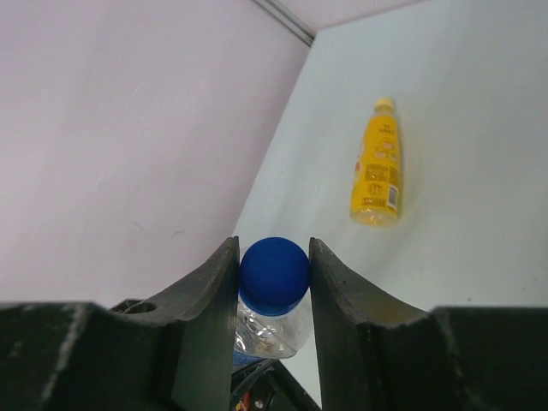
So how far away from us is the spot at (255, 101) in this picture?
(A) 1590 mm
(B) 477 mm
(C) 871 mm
C

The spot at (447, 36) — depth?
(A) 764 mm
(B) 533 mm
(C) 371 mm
B

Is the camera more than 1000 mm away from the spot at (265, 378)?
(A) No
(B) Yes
A

